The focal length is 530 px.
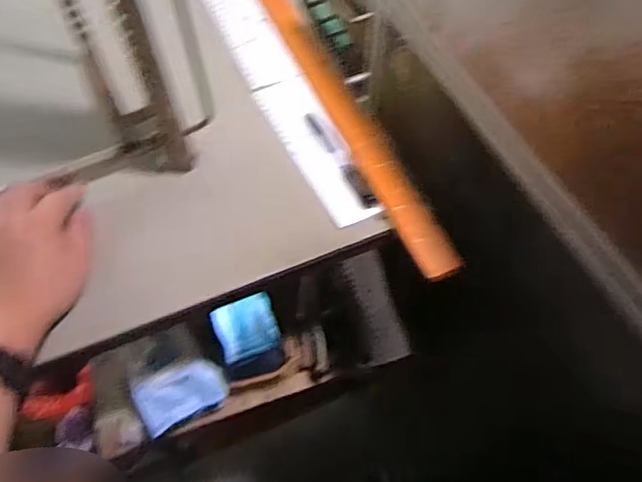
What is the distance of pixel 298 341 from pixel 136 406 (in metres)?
0.197

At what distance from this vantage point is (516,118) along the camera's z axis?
0.429 meters

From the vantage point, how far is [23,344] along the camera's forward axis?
1.299 feet

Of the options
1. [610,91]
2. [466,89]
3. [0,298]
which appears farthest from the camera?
[466,89]

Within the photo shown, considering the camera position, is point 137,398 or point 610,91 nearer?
point 610,91

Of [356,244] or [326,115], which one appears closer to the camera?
[356,244]

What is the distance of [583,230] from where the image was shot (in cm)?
40.3

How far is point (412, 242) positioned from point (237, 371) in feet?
0.941

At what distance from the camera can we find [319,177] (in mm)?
524

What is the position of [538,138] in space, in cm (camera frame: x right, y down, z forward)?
(17.0, -8.0, 41.3)

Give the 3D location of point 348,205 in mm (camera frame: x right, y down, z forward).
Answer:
(26, -34, 504)

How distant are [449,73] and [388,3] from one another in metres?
0.119

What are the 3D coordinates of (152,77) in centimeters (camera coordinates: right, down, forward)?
(-14.4, -14.0, 44.8)

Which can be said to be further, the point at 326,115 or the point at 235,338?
the point at 235,338

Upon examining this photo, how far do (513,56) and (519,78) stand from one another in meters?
0.018

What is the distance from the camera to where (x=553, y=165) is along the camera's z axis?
1.339 feet

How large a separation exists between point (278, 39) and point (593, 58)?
39.2 cm

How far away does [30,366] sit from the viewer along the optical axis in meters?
0.401

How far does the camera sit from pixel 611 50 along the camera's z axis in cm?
31.6

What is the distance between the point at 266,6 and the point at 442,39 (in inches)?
10.23

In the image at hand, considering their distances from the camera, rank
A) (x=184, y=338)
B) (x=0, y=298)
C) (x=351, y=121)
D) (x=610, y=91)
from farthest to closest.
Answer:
1. (x=184, y=338)
2. (x=351, y=121)
3. (x=0, y=298)
4. (x=610, y=91)

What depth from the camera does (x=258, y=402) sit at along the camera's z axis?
649mm

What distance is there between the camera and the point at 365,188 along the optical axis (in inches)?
19.91
